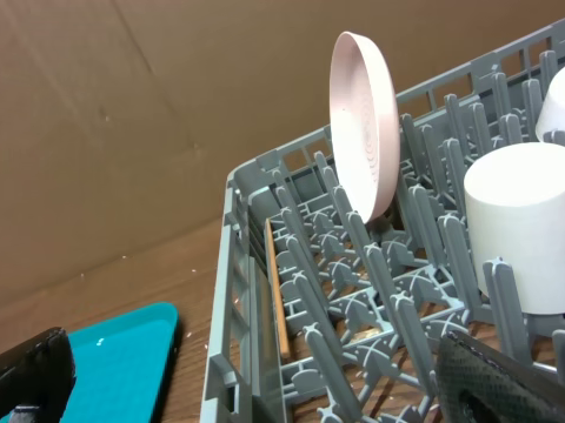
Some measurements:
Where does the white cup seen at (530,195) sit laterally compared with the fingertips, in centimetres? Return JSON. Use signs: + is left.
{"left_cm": -14.4}
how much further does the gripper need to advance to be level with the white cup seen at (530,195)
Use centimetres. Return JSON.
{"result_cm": 11.3}
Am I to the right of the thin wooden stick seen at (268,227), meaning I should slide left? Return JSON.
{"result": false}
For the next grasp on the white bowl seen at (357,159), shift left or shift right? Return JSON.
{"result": "right"}
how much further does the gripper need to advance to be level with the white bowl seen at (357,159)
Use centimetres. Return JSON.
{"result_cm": 32.6}
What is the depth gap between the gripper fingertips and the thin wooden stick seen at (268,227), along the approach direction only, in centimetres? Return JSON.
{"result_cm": 37.1}
